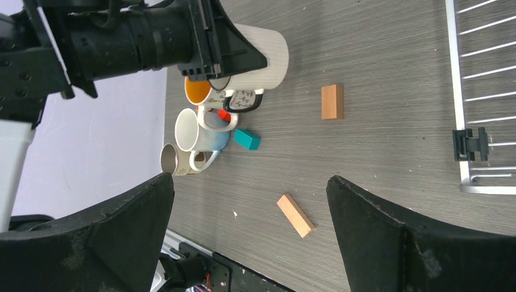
If you edit the photo so the rectangular wooden block near column 300, row 221 and the white mug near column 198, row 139 trade places, would the rectangular wooden block near column 300, row 221 then be on the right or left of the white mug?
Answer: Left.
From the wrist camera's view, which side of the white mug faces away from the gripper: right or left?
Answer: Left.
If the picture loses rows of pixels from its bottom, does the white mug outlast the rectangular wooden block near column 300, row 221?
Answer: Yes.
If you swept your eyes up from the bottom edge of the picture, which of the rectangular wooden block near column 300, row 221 or the white mug would you come to first?
Answer: The rectangular wooden block.
